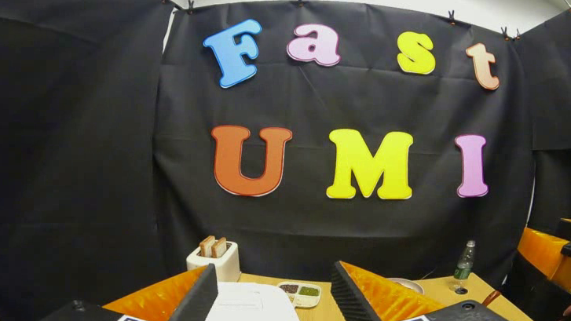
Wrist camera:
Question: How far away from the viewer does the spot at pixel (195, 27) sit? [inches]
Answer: 40 inches

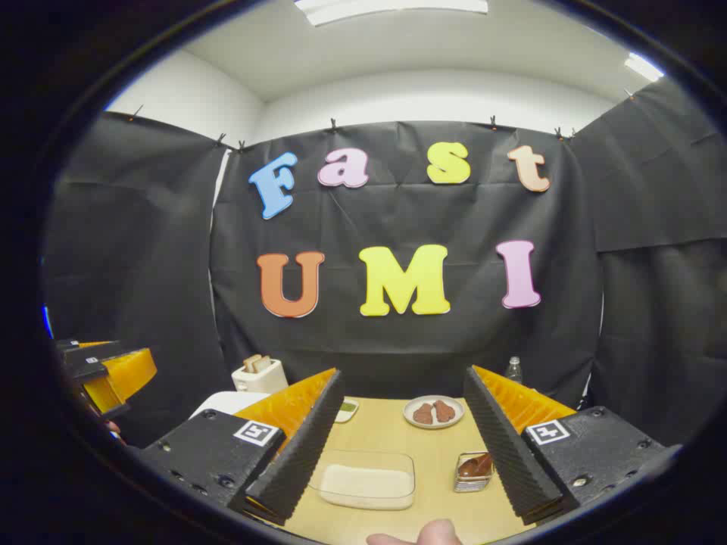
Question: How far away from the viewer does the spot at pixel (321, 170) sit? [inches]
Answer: 42 inches

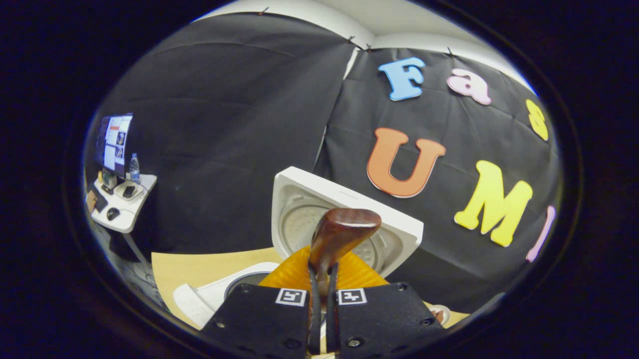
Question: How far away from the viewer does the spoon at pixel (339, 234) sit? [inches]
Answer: 3 inches

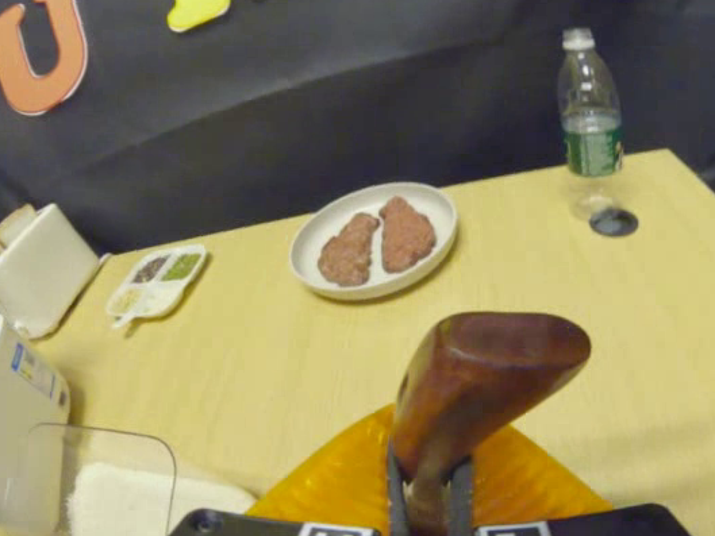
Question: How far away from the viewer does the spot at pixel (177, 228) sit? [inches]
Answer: 31 inches

